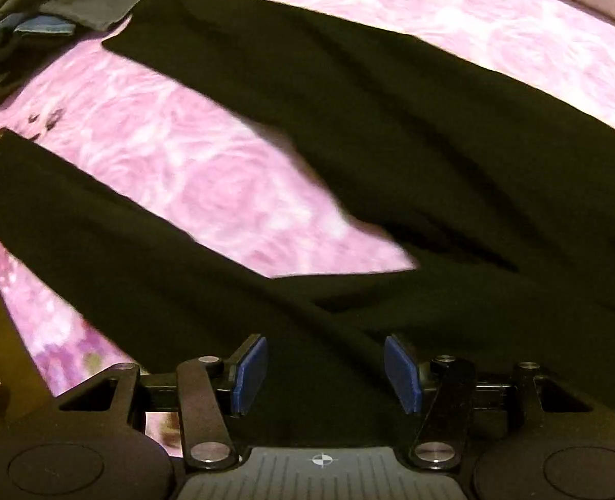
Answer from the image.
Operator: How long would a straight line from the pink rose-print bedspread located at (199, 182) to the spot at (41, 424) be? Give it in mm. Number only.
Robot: 250
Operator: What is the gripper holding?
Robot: Nothing; its jaws are open.
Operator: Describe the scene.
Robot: A large black garment, which looks like trousers, is spread out on a pink floral cover. An open gripper with blue pads inside its jaws is at the bottom of the view. Some grey and blue fabric is bunched in the top left corner.
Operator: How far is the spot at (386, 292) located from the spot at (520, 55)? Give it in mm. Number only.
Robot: 286
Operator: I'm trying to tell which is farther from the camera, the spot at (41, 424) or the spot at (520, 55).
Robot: spot at (520, 55)
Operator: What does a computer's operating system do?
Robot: It manages the computer's hardware and lets other programs run on it.
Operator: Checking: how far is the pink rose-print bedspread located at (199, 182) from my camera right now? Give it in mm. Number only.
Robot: 286
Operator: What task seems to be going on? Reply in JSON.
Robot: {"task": "handling or folding laundry"}
